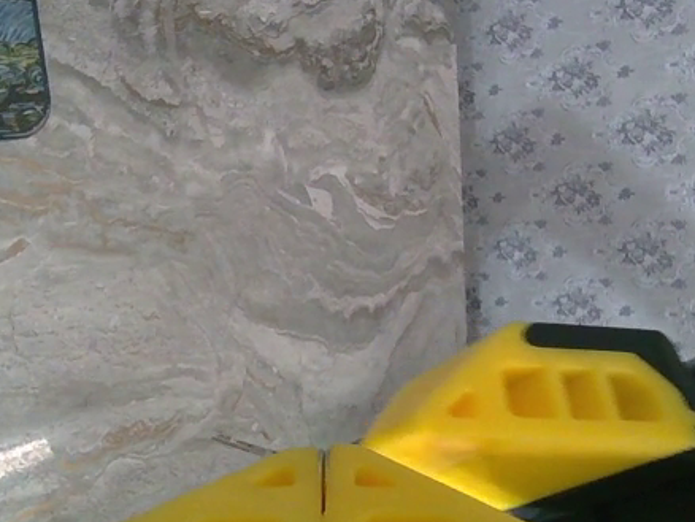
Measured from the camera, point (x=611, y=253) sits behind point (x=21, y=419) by 13 inches.
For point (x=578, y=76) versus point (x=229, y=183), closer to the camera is point (x=229, y=183).
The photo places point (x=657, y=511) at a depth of 5 inches.
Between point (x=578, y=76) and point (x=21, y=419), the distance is 22 inches.
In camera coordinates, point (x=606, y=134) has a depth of 24 inches.
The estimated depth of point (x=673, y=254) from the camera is 23 inches.
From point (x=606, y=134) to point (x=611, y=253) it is 4 inches.
